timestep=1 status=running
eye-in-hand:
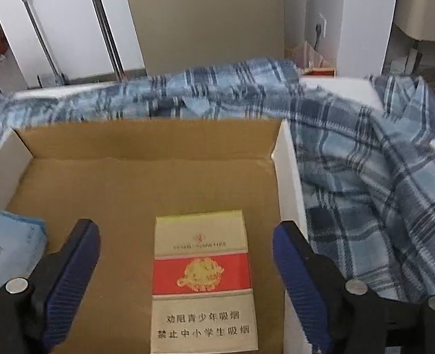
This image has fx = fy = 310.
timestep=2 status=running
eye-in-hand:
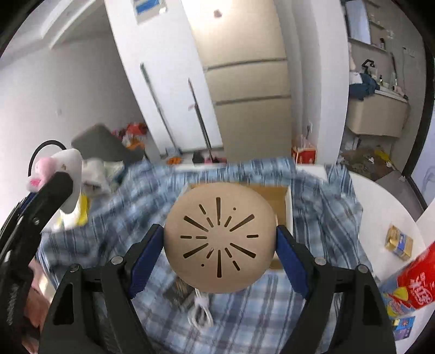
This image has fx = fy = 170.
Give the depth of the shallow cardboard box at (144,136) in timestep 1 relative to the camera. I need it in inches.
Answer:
9.4
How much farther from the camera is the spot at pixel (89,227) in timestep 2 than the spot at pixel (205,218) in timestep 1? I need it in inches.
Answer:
6.1
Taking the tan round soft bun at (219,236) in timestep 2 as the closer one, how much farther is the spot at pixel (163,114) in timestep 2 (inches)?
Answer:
60.3
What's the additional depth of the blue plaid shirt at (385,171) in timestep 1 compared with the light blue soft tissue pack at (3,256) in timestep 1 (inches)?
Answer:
1.3
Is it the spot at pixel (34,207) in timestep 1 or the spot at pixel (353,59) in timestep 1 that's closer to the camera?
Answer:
spot at pixel (34,207) in timestep 1
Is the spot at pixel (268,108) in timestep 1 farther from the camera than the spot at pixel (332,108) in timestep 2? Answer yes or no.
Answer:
No.
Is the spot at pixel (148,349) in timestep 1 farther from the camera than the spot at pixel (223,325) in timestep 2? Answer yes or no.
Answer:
No.
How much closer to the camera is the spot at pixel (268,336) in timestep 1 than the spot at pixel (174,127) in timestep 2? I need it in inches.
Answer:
61.9
